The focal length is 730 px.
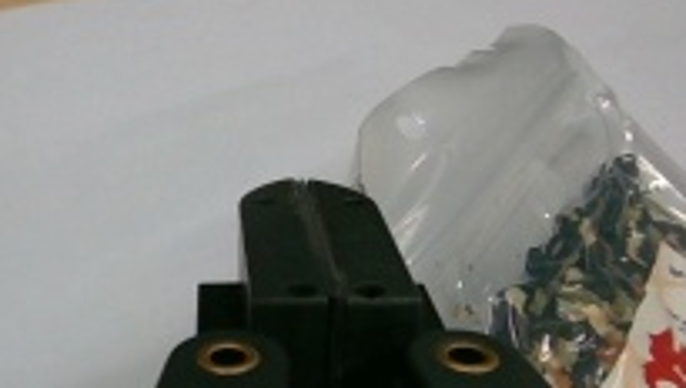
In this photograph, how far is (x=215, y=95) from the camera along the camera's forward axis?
298 millimetres

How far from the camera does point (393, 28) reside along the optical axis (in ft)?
1.21

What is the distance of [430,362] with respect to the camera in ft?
0.25

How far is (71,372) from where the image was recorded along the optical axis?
0.19m

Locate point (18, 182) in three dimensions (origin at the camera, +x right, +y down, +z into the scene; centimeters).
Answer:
(-11.1, -0.4, 23.8)

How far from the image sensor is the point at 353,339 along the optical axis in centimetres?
8.5

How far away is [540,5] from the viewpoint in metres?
0.42

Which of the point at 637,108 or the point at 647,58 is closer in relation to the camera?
the point at 637,108

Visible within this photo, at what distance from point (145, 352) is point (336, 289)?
0.13m

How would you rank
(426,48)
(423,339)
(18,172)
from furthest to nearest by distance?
1. (426,48)
2. (18,172)
3. (423,339)

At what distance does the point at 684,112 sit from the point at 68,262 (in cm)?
29.8

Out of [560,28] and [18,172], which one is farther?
[560,28]

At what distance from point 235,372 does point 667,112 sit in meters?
0.34

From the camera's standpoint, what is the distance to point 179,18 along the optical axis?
1.089 feet

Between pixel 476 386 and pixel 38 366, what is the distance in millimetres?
155

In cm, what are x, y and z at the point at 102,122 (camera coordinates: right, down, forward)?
(-9.2, -2.7, 27.0)

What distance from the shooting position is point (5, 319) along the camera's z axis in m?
0.20

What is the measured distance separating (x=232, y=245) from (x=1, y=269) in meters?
0.07

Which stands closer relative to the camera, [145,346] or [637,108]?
[145,346]

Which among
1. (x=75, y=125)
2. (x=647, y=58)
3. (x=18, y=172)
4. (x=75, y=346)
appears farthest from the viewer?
(x=647, y=58)

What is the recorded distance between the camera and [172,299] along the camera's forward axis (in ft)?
0.71

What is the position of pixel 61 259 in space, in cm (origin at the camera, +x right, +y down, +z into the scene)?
(-8.9, 2.0, 21.9)

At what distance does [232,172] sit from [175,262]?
0.164 feet
